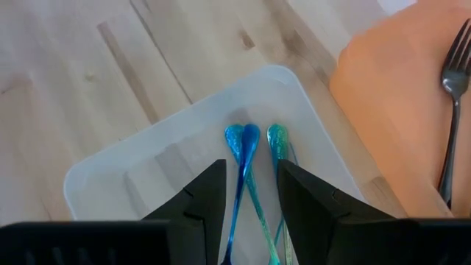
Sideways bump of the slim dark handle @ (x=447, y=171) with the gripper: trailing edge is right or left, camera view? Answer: left
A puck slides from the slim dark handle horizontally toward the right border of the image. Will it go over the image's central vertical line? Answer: no
